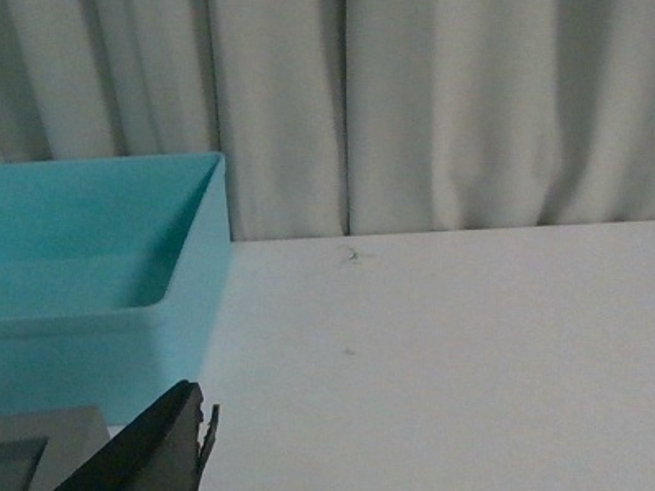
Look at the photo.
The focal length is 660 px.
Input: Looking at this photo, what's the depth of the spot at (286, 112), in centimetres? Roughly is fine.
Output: I'd say 59 cm.
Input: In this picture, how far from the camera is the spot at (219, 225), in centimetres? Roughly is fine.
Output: Maybe 57 cm.
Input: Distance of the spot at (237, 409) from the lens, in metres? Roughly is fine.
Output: Estimated at 0.47 m.
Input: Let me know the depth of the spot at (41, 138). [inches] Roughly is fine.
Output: Estimated at 25 in.
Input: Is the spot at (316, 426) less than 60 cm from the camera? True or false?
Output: True
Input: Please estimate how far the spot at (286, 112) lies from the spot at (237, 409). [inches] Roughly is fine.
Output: About 10 in.
